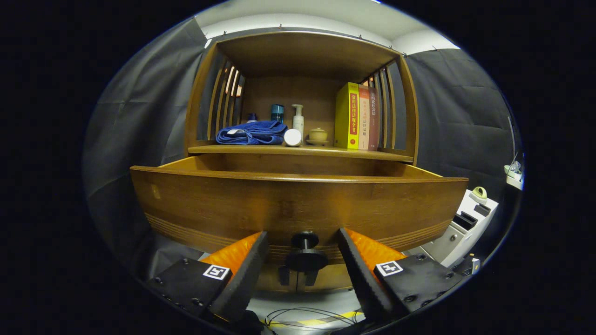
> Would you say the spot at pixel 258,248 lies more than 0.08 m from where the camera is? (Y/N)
Y.
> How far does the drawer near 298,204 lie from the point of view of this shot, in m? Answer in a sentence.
Seen from the camera, the drawer near 298,204 lies at a depth of 0.143 m.
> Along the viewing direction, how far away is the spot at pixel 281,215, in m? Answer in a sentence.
From where the picture was taken, the spot at pixel 281,215 is about 0.146 m away.
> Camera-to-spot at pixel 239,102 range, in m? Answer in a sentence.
The range from the camera to the spot at pixel 239,102 is 0.566 m.
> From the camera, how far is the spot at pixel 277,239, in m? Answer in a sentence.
The distance from the camera to the spot at pixel 277,239 comes out to 0.155 m.
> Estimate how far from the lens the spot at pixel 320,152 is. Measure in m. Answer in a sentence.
From the lens, the spot at pixel 320,152 is about 0.319 m away.
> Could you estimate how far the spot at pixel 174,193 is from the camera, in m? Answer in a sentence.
The spot at pixel 174,193 is at a depth of 0.138 m.
